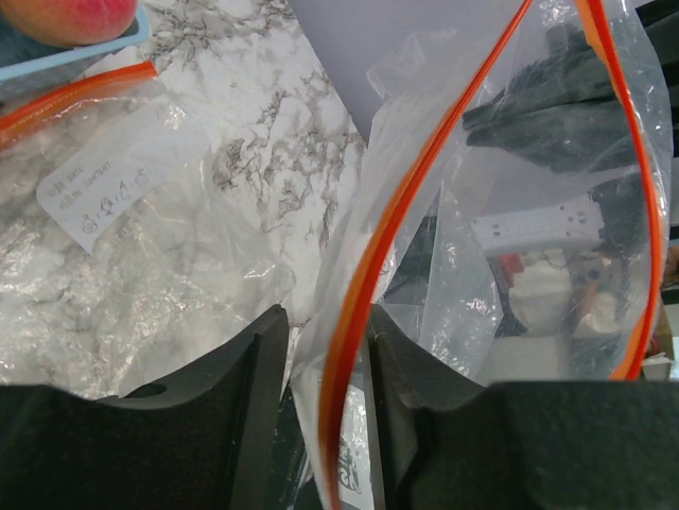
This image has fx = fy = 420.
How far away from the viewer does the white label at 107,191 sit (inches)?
11.9 in
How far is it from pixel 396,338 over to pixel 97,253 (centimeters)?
28.7 cm
